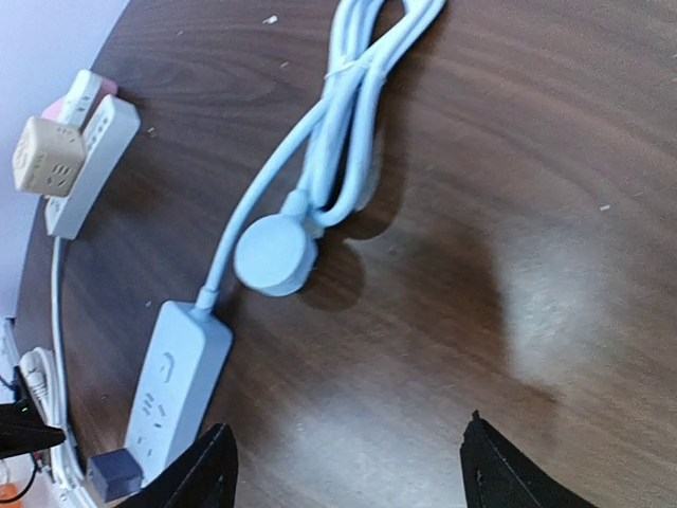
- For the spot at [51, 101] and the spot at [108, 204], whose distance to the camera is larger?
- Looking at the spot at [51, 101] and the spot at [108, 204], the one further back is the spot at [51, 101].
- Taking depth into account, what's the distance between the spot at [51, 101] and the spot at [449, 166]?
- The real-world distance between the spot at [51, 101] and the spot at [449, 166] is approximately 0.579 m.
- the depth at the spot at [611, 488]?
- The range from the camera to the spot at [611, 488] is 0.110 m.
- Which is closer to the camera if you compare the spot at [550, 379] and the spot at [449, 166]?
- Between the spot at [550, 379] and the spot at [449, 166], the lens is nearest to the spot at [550, 379].
